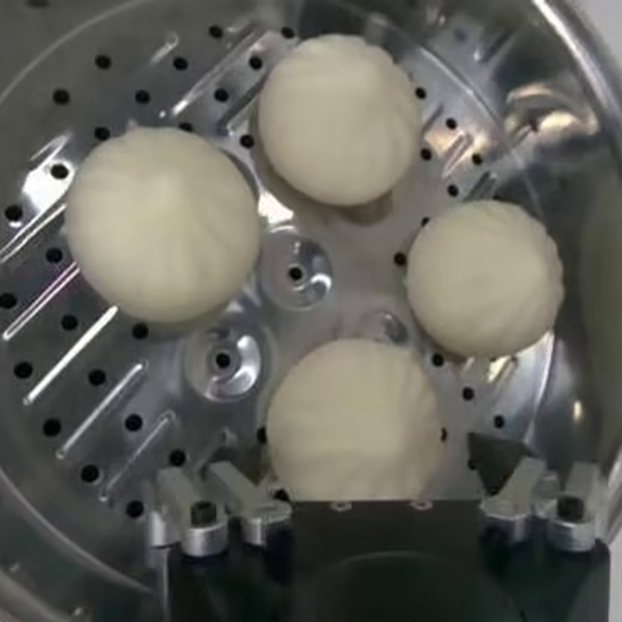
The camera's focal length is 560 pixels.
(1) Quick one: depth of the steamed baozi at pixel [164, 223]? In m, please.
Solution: 0.197 m
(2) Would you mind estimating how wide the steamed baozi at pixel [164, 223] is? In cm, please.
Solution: 7.0 cm
